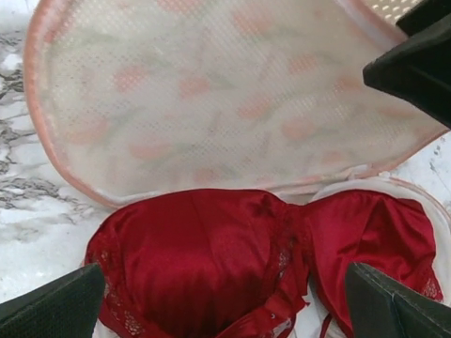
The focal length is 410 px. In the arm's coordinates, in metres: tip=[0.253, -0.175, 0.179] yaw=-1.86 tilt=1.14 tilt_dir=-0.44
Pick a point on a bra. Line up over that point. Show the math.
Bra: at (210, 255)
Going straight down, the gripper lands at: (172, 292)
Offset right in the image ≈ 0.023 m
Offset up in the image ≈ 0.024 m
Image right, in the arm's axes = (cos(yaw), sin(yaw)) = (cos(-1.86), sin(-1.86)) = (-0.285, -0.958)
Image up, in the arm's axes = (-sin(yaw), cos(yaw)) = (0.958, -0.285)
Move = offset right × image right + offset up × image up = 0.023 × (-0.285, -0.958) + 0.024 × (0.958, -0.285) = (0.016, -0.029) m
Goal = tip + move = (0.253, -0.175) + (0.016, -0.029) = (0.269, -0.204) m
Length of the move = √(0.016² + (-0.029)²) = 0.033 m
Already lined up (within 0.02 m)? 0.033 ≥ 0.02, so no
